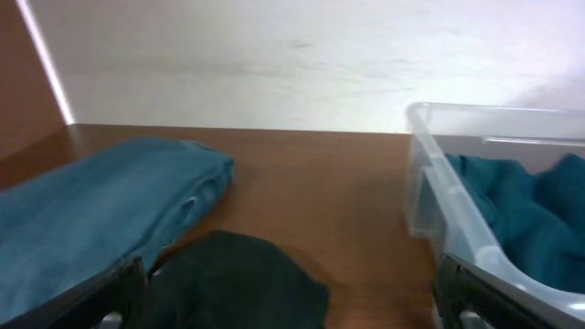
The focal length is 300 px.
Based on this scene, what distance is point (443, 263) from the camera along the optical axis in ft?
0.298

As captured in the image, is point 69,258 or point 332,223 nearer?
point 69,258

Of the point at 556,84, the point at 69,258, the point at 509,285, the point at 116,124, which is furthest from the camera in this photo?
the point at 116,124

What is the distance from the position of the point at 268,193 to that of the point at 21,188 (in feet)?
0.997

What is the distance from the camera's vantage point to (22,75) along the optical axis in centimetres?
56.5

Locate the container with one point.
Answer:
(429, 184)

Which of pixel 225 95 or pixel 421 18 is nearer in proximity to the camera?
pixel 421 18

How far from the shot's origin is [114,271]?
0.080 meters

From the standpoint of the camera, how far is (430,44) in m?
0.528

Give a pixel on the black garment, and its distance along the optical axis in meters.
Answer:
(233, 278), 0.249 meters

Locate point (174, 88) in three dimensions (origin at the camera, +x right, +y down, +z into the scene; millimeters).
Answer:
(-247, -159, 610)

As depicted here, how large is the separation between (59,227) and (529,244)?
0.417 metres

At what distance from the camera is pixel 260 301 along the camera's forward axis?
0.230m

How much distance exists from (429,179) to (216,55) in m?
0.475

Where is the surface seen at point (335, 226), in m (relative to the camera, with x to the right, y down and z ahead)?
(0.051, 0.075, 0.369)

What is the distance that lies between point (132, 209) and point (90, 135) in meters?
0.425

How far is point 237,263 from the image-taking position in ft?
0.857

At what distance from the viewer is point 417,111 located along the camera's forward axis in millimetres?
343

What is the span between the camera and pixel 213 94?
0.611 metres
